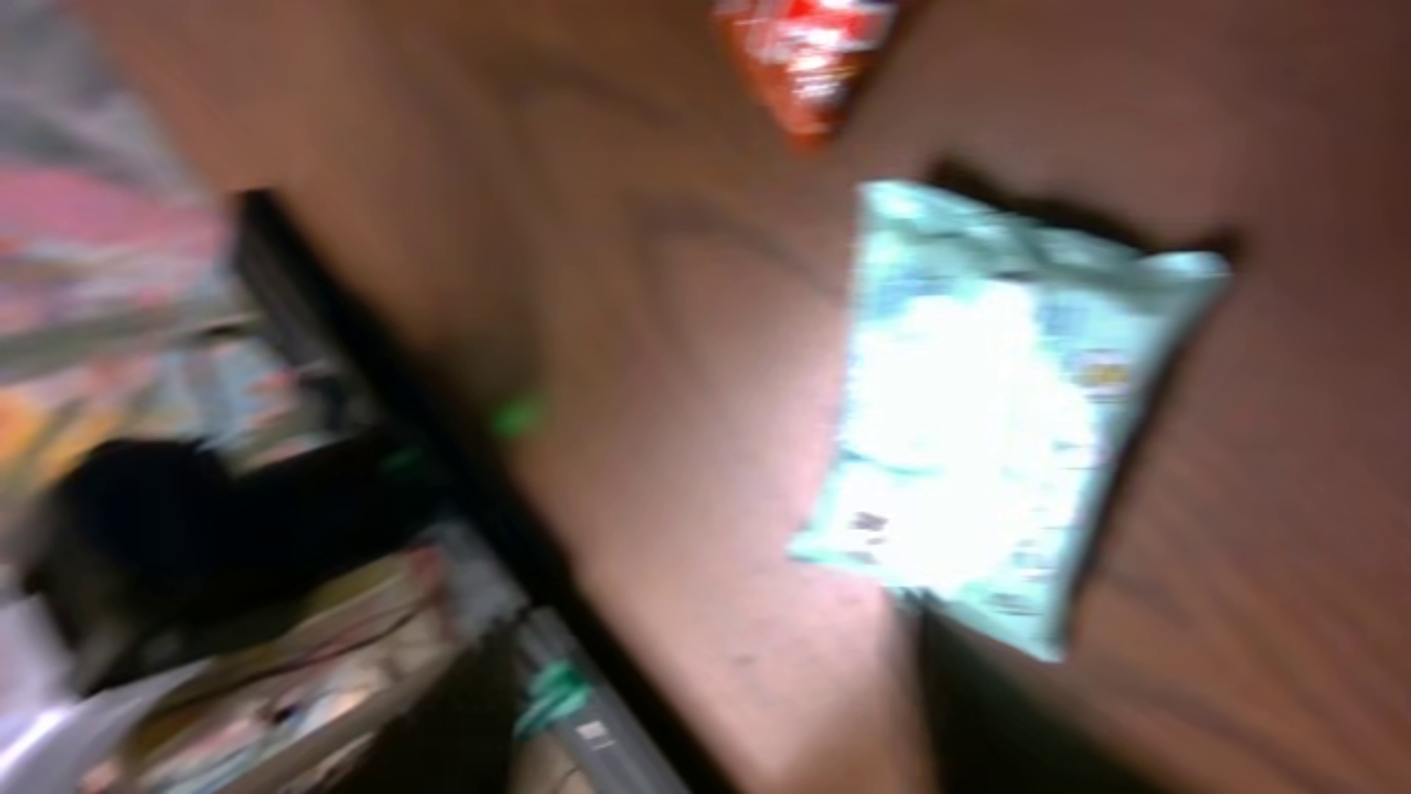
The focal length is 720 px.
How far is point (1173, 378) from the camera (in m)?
0.184
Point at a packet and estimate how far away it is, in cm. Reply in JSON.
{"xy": [1021, 320], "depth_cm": 17.8}
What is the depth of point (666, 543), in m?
0.306
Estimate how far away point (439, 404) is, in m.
0.380
